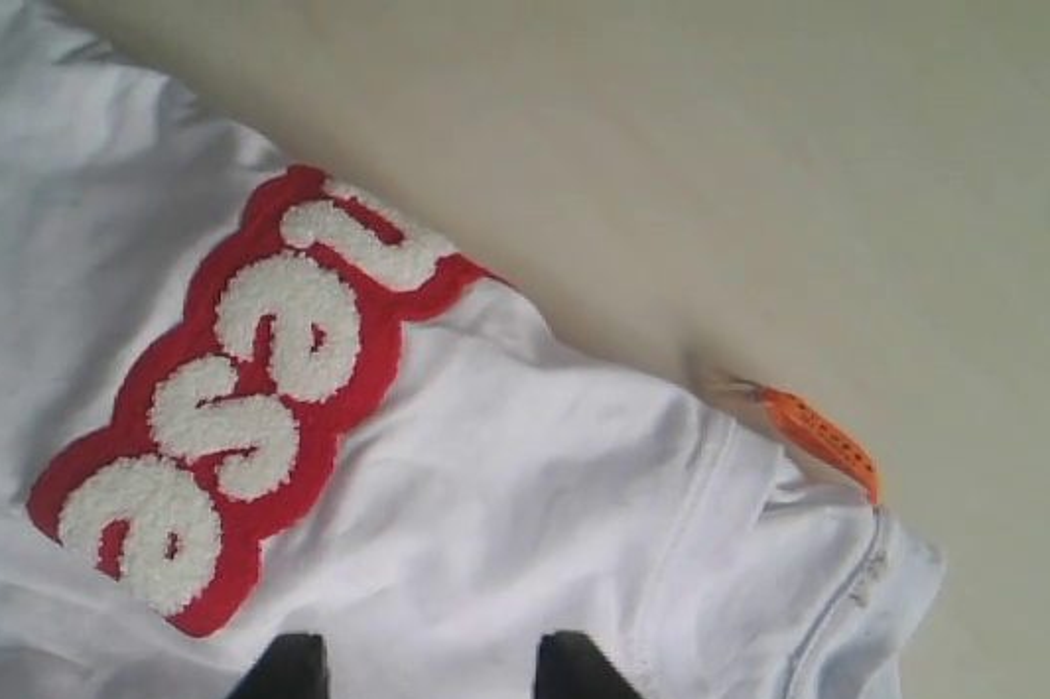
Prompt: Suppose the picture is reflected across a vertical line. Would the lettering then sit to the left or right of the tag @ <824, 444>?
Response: right

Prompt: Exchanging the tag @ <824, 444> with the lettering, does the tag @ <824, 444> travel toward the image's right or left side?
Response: left

